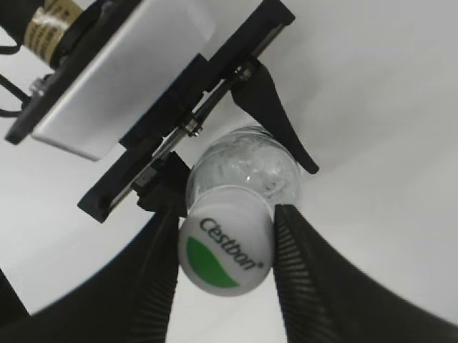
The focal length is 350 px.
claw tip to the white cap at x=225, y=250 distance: 0.7 cm.
